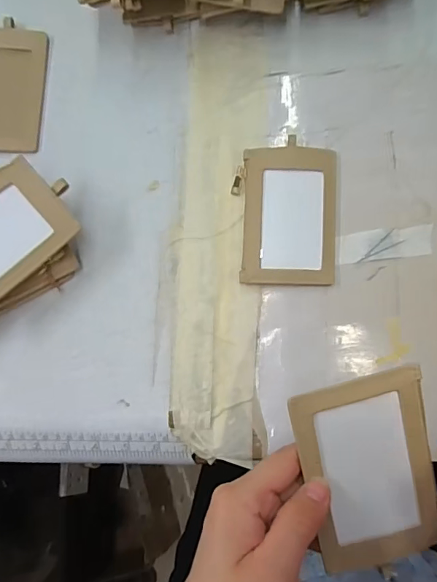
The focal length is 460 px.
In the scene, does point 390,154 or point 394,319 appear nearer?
point 394,319

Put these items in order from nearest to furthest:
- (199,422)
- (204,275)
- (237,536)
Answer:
1. (237,536)
2. (199,422)
3. (204,275)

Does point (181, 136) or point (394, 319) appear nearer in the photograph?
point (394, 319)

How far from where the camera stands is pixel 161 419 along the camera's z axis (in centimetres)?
35.0

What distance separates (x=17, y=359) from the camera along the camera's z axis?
376 millimetres

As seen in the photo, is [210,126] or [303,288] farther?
[210,126]

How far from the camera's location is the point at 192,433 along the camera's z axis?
34.7 cm

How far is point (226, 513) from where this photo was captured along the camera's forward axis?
0.700 ft

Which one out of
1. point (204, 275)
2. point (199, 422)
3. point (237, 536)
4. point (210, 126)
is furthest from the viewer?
point (210, 126)

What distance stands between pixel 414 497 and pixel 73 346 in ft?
0.913

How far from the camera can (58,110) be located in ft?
1.479

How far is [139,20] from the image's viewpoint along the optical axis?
0.456m

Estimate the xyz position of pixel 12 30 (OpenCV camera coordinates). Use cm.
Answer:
(-17.6, -21.3, 46.7)

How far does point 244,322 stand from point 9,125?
0.269 meters

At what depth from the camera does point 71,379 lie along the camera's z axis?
0.368 m

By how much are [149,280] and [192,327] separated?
5.3cm

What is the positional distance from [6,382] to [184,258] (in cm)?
17.6

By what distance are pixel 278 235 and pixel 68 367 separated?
0.198m

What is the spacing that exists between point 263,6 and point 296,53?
0.042 m

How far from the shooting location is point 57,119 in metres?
0.448

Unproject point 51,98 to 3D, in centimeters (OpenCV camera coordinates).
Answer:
(-14.4, -15.7, 45.5)

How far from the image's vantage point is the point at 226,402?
35.0 centimetres

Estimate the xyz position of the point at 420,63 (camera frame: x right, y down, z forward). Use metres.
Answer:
(0.165, -0.175, 0.409)
